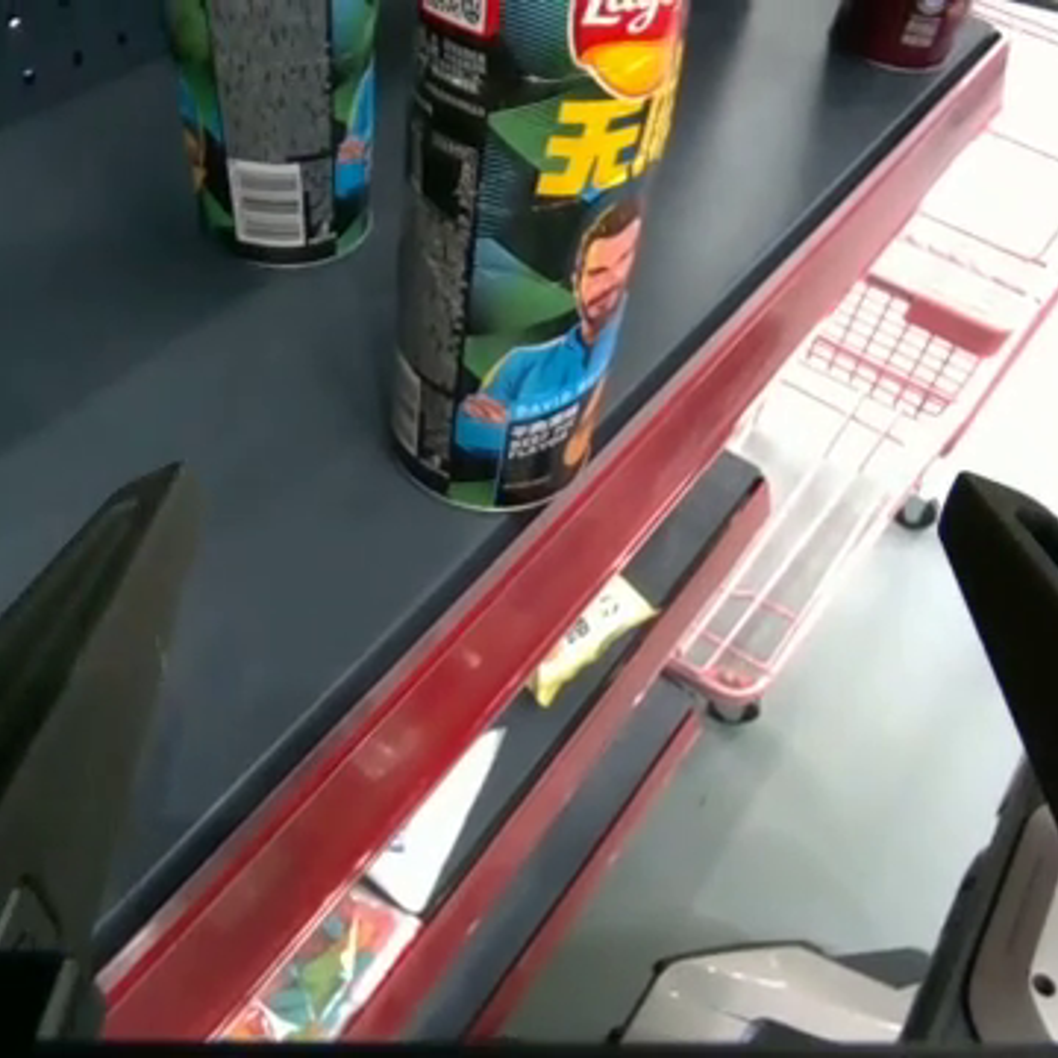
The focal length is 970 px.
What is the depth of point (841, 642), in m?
1.408
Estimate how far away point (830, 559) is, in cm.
136.5
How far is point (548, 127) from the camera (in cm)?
20.2
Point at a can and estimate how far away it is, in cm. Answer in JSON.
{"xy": [542, 113], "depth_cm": 19.9}
